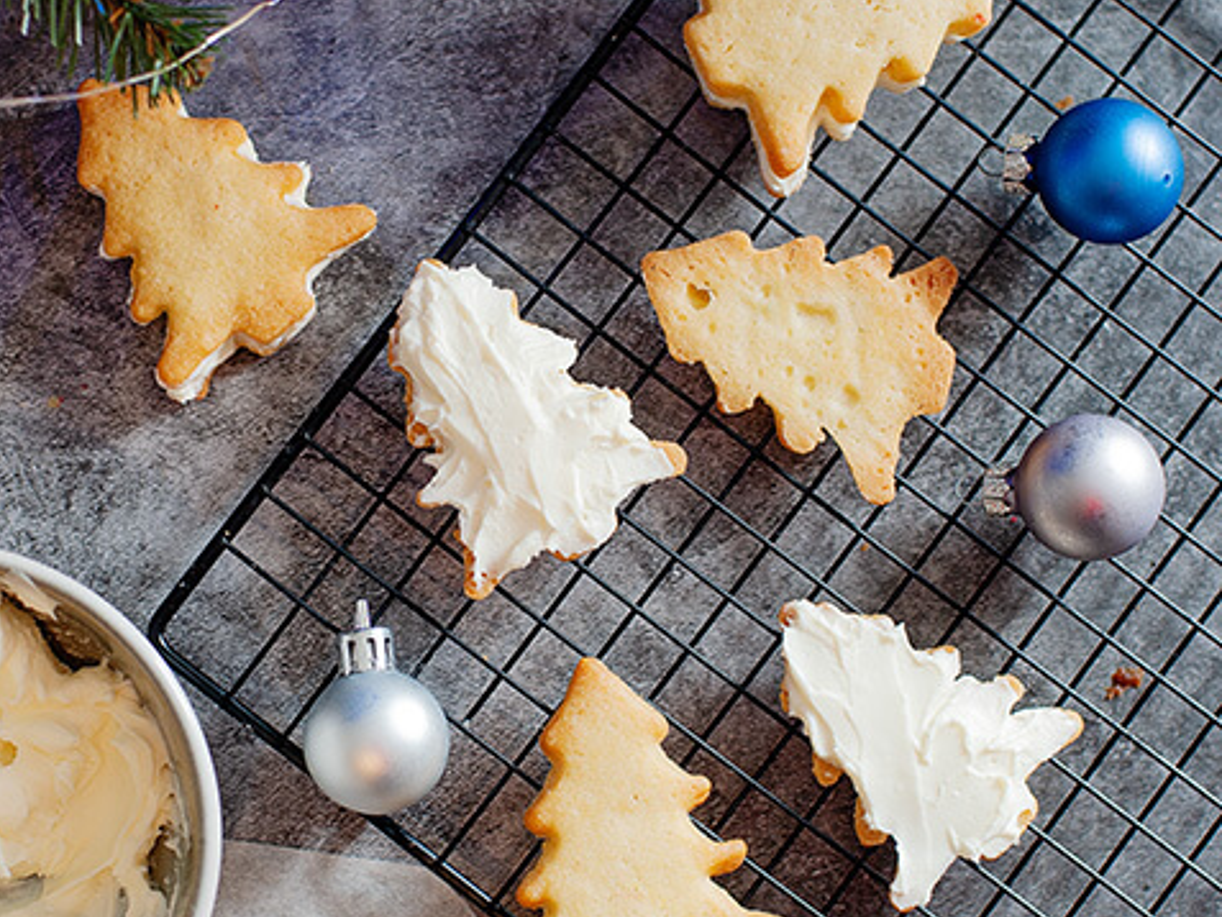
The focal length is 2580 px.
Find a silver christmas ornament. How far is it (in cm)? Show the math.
Position in the image: (375, 728)
Opposite edges: (362, 600), (382, 813)
Apparent span = √((382 - 362)² + (813 - 600)²) = 214 px
Physical span ≈ 4.9 cm
Depth = focal length · physical span / apparent span = 2580 · 4.9 / 214 = 59.1 cm
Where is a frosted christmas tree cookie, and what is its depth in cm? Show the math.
Position in the image: (513, 426)
Opposite edges: (416, 272), (590, 549)
Apparent span = √((590 - 416)² + (549 - 272)²) = 327 px
Physical span ≈ 7.7 cm
Depth = focal length · physical span / apparent span = 2580 · 7.7 / 327 = 60.8 cm
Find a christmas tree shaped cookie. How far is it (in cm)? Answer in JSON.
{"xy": [626, 851], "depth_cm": 61.4}
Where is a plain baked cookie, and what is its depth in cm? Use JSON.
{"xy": [828, 19], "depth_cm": 61.9}
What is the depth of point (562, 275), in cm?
64.5
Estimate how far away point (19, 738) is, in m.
0.614
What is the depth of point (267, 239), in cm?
62.1
